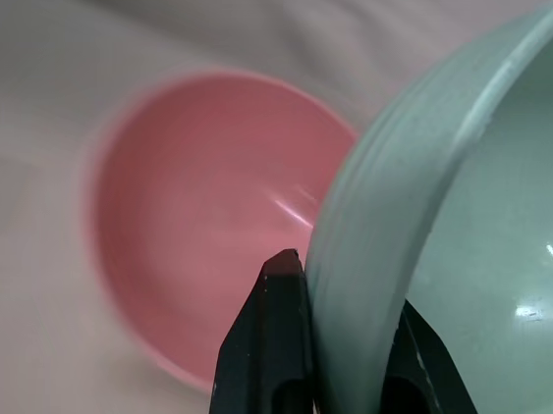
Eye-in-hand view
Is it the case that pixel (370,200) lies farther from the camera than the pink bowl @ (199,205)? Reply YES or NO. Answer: NO
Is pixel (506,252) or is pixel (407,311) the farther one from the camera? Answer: pixel (506,252)
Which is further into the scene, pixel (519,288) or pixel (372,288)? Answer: pixel (519,288)
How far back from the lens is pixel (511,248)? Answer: 131 millimeters
